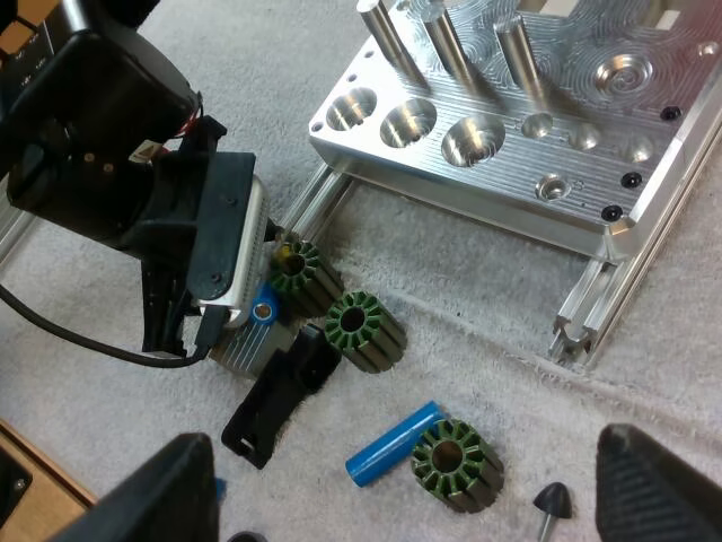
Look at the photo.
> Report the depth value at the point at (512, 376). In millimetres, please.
Estimated at 398 millimetres.
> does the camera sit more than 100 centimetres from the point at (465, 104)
Nope.
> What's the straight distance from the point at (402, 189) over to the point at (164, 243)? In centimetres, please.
Approximately 17.3 centimetres.
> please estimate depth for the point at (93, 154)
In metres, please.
Somewhere near 0.336 metres.
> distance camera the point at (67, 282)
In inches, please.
Roughly 24.2 inches.
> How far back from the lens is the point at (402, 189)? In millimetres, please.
471 millimetres, roughly.
